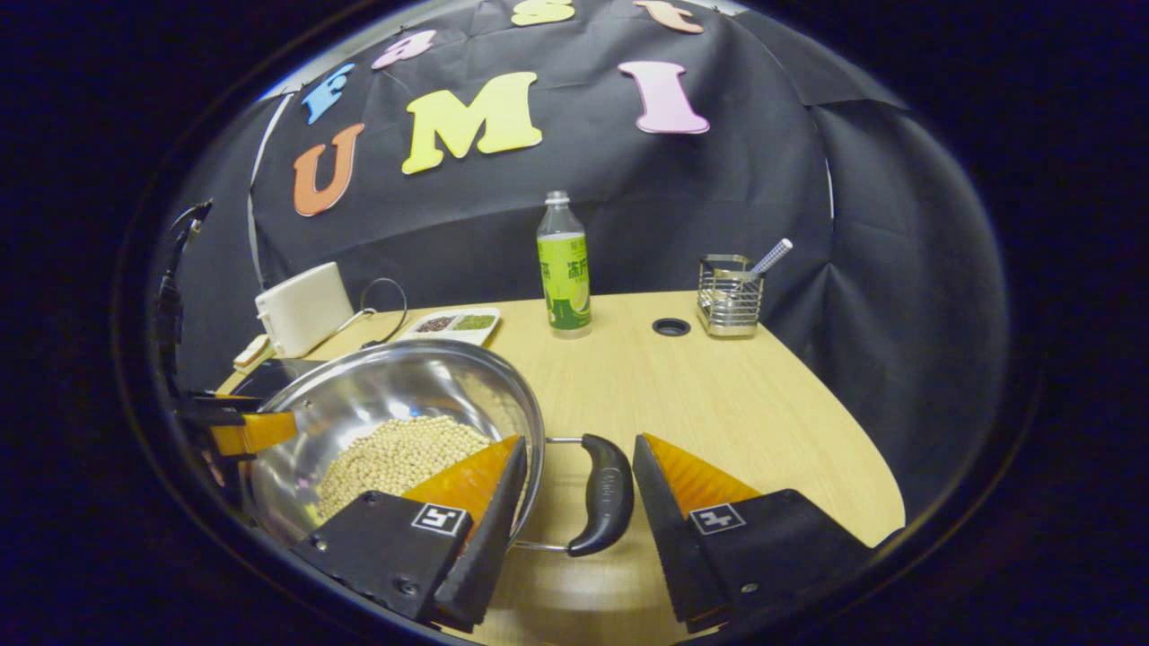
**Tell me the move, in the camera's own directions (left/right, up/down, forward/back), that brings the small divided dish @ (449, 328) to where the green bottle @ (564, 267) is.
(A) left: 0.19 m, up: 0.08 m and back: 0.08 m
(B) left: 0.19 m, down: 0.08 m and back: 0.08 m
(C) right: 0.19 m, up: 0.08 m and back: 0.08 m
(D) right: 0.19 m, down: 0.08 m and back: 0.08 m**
C

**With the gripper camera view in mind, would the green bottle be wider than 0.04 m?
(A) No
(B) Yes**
B

